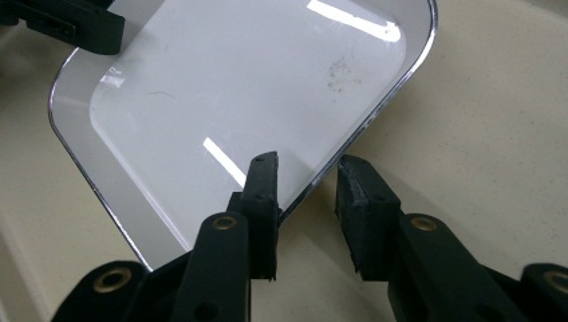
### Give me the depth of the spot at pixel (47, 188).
15.8 cm

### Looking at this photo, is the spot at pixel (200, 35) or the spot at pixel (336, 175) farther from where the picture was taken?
the spot at pixel (200, 35)

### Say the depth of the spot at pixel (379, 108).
9.7 cm

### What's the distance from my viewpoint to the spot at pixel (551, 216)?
10.1 cm

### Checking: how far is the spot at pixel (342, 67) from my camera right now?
11.0 cm

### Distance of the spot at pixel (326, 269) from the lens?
11.3 cm

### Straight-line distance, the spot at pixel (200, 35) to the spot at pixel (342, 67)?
8.5 cm

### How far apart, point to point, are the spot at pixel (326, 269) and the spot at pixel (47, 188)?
15.5 cm

